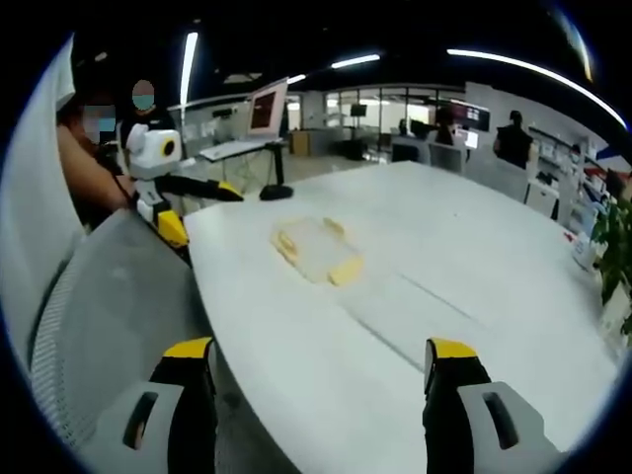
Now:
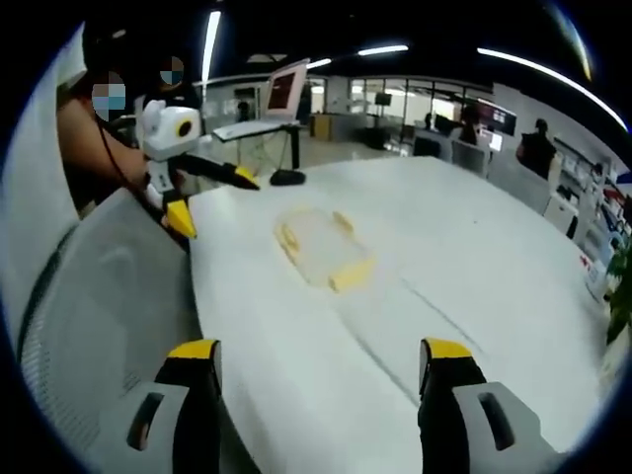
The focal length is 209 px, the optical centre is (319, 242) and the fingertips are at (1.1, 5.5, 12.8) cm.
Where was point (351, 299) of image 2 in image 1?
[350, 291]
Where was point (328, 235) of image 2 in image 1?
[321, 239]
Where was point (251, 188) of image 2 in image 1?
[236, 200]
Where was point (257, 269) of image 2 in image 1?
[259, 273]
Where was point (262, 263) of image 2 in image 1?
[260, 267]
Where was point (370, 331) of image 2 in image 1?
[373, 317]
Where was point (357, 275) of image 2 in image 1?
[353, 271]
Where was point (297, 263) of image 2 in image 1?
[296, 264]
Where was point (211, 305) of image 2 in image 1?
[219, 309]
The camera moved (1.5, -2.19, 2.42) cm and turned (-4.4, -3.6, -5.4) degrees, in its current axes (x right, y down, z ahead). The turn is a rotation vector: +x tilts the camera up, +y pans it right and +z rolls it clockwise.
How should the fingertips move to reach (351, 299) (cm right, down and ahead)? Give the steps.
Same point in image 1: (350, 291)
Lens distortion: small
Without the rotation = (350, 291) rotated by (4.4, 3.6, 5.4) degrees = (359, 278)
Parallax in y = 278 − 299 = -21 px
Pixels from centre = 278 − 242 = 36 px
Depth = (focal length × move down − pixels from centre × move ahead) ÷ parallax = (209 × (-2.19) − 36 × 2.42) ÷ (-21) = (-457.71 − 87.12) ÷ (-21) = -544.83 ÷ (-21) = 25.9 cm
Right of the camera ≈ 4.0 cm
Down from the camera ≈ 7.3 cm
From the fingertips = (right, down, depth) − fingertips = (4.0, 7.3, 25.9) − (1.1, 5.5, 12.8) = (2.9, 1.8, 13.1) cm
Would closing now pinch that exact spot? no
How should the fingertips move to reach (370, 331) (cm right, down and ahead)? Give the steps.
Same point in image 1: (373, 317)
Lens distortion: too large to triangulate
Depth by eye ≈ 21.6 cm
Right of the camera ≈ 5.8 cm
Down from the camera ≈ 10.0 cm
From the fingertips = (right, down, depth) − fingertips = (5.8, 10.0, 21.6) − (1.1, 5.5, 12.8) = (4.7, 4.5, 8.8) cm
Would closing now pinch that exact spot? no
